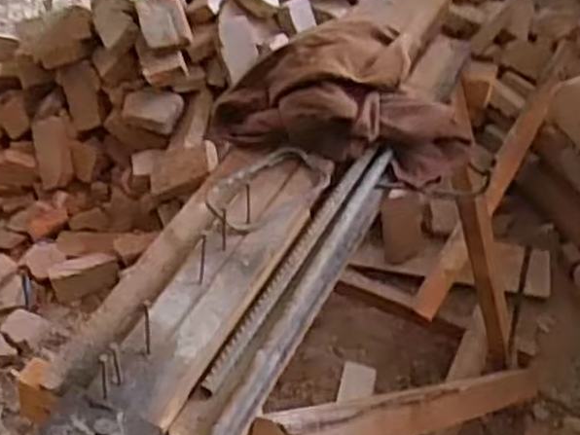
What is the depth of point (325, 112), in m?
0.919
